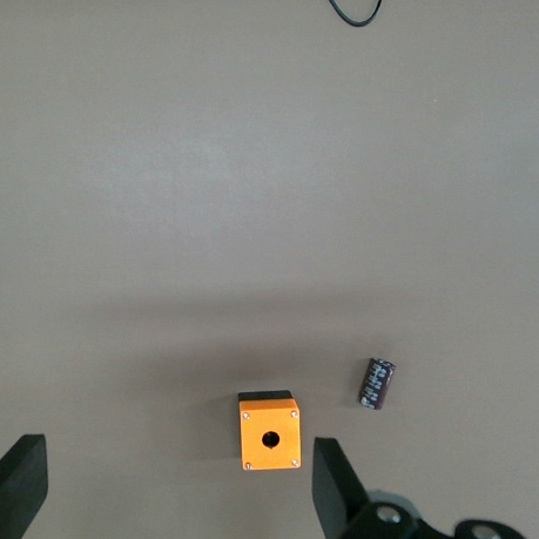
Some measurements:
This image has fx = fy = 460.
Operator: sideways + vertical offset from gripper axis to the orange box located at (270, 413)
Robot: 83 mm right / 145 mm down
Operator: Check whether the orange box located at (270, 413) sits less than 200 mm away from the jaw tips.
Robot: No
